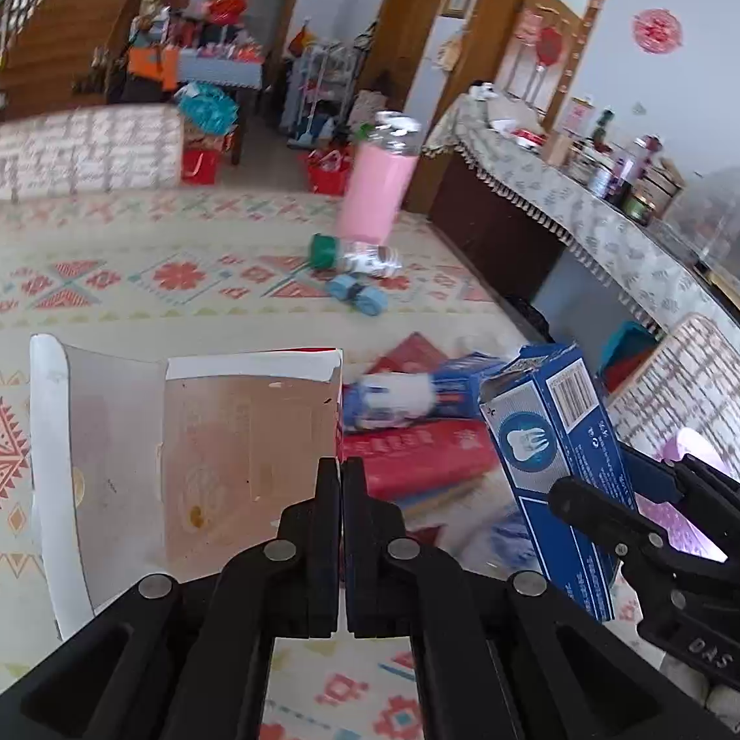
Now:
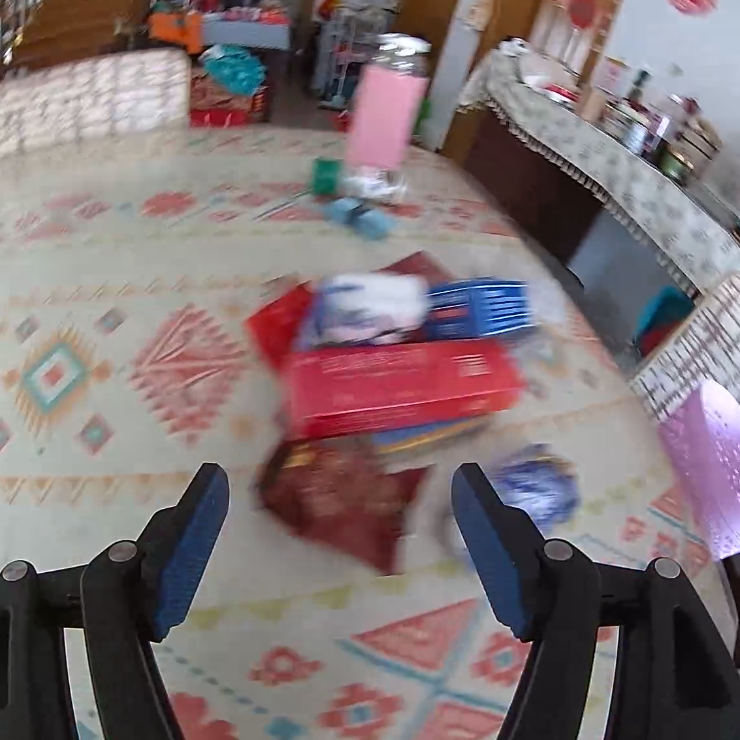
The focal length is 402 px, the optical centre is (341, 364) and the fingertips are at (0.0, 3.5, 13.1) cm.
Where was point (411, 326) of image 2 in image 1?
[422, 413]
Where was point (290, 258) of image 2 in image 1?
[299, 335]
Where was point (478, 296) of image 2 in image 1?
[473, 382]
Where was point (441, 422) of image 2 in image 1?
[444, 487]
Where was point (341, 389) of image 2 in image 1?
[372, 469]
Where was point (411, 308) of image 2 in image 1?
[424, 401]
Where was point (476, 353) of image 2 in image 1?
[470, 429]
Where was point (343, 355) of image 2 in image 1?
[370, 440]
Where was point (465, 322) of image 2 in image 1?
[461, 405]
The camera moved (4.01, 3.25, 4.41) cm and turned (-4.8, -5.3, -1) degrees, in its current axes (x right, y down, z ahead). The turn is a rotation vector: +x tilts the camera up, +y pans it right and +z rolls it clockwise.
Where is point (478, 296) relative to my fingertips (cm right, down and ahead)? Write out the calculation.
In image 1: (473, 382)
Lens distortion: too large to triangulate
Estimated depth ≈ 21.8 cm
Right of the camera ≈ 7.8 cm
Down from the camera ≈ -3.9 cm
Offset = (right, down, depth) − fingertips = (7.8, -3.9, 21.8) − (0.0, 3.5, 13.1) = (7.8, -7.4, 8.7) cm
Would closing now pinch that exact spot? no
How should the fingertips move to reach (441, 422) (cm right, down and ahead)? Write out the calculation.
In image 1: (444, 487)
Lens distortion: too large to triangulate
Estimated depth ≈ 21.8 cm
Right of the camera ≈ 5.6 cm
Down from the camera ≈ 3.2 cm
Offset = (right, down, depth) − fingertips = (5.6, 3.2, 21.8) − (0.0, 3.5, 13.1) = (5.6, -0.3, 8.7) cm
Would closing now pinch that exact spot? no
